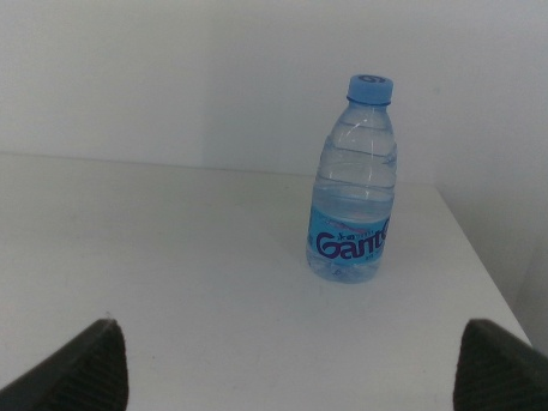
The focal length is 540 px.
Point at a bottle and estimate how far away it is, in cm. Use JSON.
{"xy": [353, 180], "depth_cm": 40.7}
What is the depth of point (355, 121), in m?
0.399
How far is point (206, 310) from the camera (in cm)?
40.1
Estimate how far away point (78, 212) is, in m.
0.522
